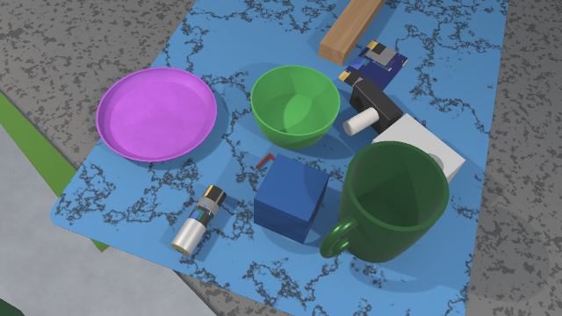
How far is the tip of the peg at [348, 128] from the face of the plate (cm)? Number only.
3.7
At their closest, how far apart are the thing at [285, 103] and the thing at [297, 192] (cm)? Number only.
3.2
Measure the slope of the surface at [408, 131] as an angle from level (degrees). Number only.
0
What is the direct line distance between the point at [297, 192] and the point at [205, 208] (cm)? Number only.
9.3
